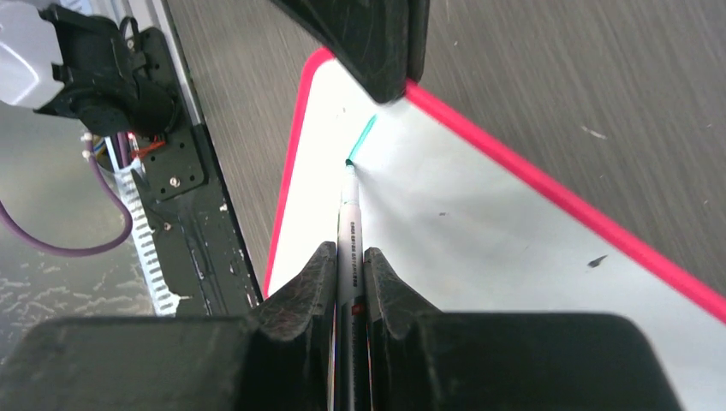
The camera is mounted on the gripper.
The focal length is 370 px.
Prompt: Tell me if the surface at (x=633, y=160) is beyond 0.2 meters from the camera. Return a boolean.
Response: true

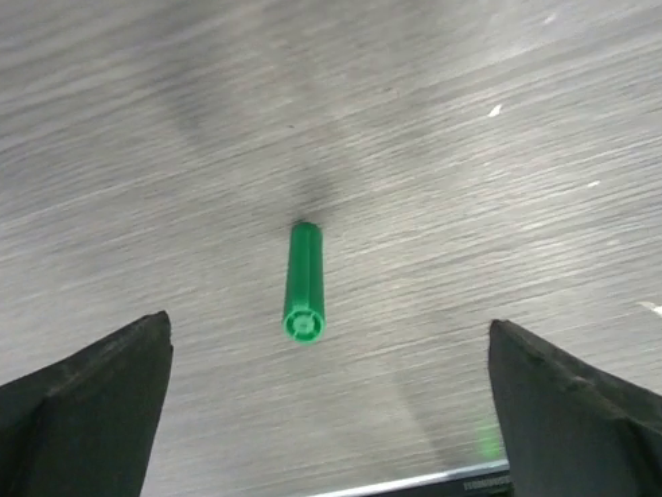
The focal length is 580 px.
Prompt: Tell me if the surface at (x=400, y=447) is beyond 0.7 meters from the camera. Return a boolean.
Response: false

